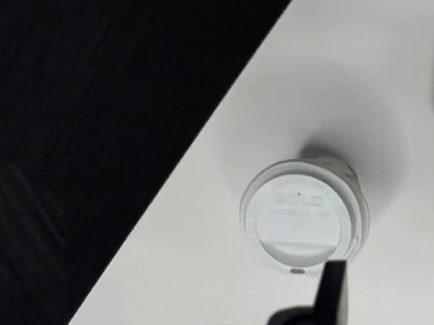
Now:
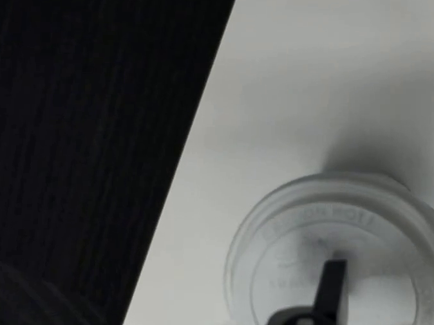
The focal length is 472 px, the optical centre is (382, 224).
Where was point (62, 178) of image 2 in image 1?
[49, 73]
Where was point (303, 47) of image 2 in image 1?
[308, 66]
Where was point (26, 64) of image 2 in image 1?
out of view
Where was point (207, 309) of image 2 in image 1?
[203, 219]
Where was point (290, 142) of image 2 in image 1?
[286, 124]
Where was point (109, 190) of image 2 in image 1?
[92, 95]
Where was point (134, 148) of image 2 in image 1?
[125, 64]
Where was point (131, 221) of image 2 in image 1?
[108, 129]
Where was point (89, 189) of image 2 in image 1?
[73, 90]
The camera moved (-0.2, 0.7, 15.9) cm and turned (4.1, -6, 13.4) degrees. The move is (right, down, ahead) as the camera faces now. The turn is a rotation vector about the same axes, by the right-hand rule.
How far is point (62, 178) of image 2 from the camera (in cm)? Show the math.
In image 1: (49, 73)
Lens distortion: small
With the camera's turn undone = (49, 73) rotated by (-4.1, 6, -13.4) degrees = (102, 187)
Disparity in x = 102 − 62 = 40 px
Pixels from centre = 102 − 382 = -280 px
Depth = (focal length × move right − pixels from centre × move ahead) / disparity = (472 × (-0.2) − (-280) × 15.9) / 40 = (-94.4 − (-4452)) / 40 = 4357.6 / 40 = 108.9 cm
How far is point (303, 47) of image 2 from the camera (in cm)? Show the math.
In image 1: (308, 66)
Lens distortion: small
With the camera's turn undone = (308, 66) rotated by (-4.1, 6, -13.4) degrees = (329, 119)
Disparity in y = 119 − 47 = 72 px
Pixels from centre = 119 − 224 = -105 px
Depth = (focal length × move down − pixels from centre × move ahead) / disparity = (472 × 0.7 − (-105) × 15.9) / 72 = (330.4 − (-1669.5)) / 72 = 1999.9 / 72 = 27.8 cm
